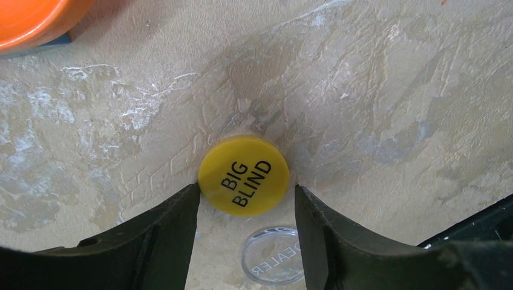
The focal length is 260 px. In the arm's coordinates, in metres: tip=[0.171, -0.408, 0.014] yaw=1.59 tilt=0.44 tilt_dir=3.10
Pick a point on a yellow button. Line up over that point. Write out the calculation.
Yellow button: pixel (242, 177)
Where the gripper would land: (246, 189)
Offset right in the image ≈ -0.002 m
Offset up in the image ≈ 0.009 m
Image right, in the arm's axes = (cos(yaw), sin(yaw)) = (cos(1.59), sin(1.59)) = (-0.019, 1.000)
Image up, in the arm's axes = (-sin(yaw), cos(yaw)) = (-1.000, -0.019)
Move = offset right * image right + offset up * image up = -0.002 * (-0.019, 1.000) + 0.009 * (-1.000, -0.019) = (-0.009, -0.002) m
New position = tip + move = (0.171, -0.408) + (-0.009, -0.002) = (0.162, -0.410) m
Length of the move = sqrt((-0.009)^2 + (-0.002)^2) = 0.009 m
Lined up before moving (within 0.02 m)? 0.009 < 0.02, so yes
